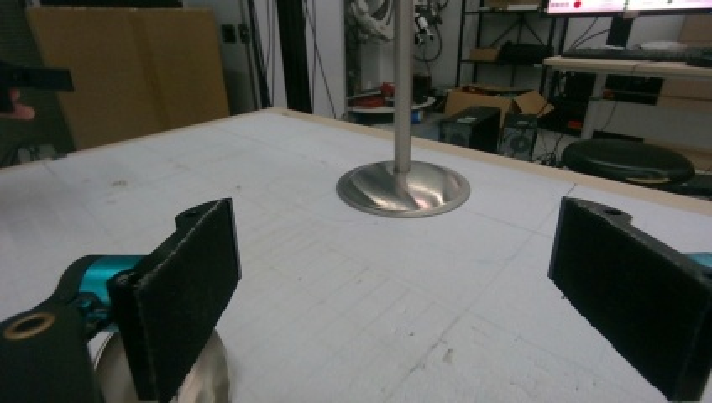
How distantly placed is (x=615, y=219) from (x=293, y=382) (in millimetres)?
173

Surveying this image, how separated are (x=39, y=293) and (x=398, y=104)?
0.342 m

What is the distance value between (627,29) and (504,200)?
1.661 metres

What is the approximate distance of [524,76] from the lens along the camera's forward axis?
113.30 inches

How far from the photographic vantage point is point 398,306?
0.788 ft

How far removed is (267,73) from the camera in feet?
5.384

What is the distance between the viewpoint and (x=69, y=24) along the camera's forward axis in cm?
159.6

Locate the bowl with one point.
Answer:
(197, 373)

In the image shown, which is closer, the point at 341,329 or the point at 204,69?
the point at 341,329

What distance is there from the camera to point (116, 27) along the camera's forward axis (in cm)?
169.8

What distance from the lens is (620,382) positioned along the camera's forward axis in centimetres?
18.4

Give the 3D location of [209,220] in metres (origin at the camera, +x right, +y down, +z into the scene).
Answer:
(-0.034, 0.004, 0.085)

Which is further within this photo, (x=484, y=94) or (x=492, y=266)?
(x=484, y=94)

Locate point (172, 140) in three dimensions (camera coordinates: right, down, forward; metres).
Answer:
(-0.309, -0.105, 0.614)

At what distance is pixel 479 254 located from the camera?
0.286 metres

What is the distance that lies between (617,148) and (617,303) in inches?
46.40

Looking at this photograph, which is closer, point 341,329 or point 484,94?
point 341,329

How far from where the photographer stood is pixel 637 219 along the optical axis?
31.8 cm
